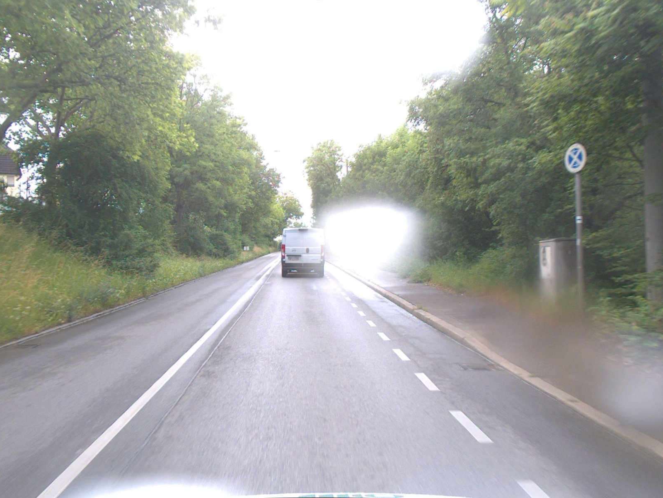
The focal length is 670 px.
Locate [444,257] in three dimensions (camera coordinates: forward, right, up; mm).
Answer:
(26556, 4477, -310)

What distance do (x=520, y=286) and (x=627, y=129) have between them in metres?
5.11

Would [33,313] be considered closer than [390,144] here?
Yes

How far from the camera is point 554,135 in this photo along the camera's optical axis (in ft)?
43.3

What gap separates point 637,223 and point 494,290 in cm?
518

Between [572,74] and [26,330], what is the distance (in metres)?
10.6

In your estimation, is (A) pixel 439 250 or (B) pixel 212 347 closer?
(B) pixel 212 347

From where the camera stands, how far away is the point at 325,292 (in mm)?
22283

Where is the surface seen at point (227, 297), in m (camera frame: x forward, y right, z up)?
(20.69, -3.22, -1.43)

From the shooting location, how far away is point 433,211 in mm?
26504

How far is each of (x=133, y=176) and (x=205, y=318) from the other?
1283 cm

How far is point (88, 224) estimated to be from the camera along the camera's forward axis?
24.2 m

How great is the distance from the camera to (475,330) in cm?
1180

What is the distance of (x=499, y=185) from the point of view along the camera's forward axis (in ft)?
49.3

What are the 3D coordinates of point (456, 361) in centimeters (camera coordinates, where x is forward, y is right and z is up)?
(946, 176, -151)

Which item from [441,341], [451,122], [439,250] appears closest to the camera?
[441,341]

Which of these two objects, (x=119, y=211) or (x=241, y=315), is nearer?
(x=241, y=315)

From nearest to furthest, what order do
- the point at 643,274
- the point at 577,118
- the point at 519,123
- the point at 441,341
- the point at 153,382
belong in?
the point at 153,382 → the point at 643,274 → the point at 441,341 → the point at 577,118 → the point at 519,123

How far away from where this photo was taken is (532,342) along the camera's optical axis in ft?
35.2

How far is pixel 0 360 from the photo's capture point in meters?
9.84

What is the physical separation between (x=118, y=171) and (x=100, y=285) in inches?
337

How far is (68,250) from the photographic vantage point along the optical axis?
925 inches

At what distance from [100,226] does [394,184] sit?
1763cm
